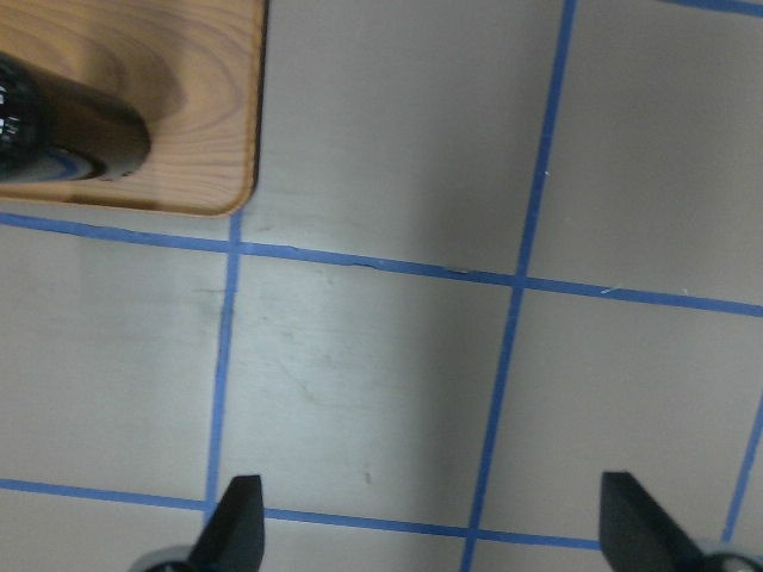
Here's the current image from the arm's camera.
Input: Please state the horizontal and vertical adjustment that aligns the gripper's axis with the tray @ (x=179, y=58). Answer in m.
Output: Go 0.172 metres left and 0.206 metres up.
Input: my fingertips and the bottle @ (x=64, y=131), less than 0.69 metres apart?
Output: Yes.
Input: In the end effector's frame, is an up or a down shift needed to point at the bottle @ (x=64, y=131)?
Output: You'd move up.
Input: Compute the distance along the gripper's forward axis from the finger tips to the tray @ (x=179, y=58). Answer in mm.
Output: 291 millimetres ahead.
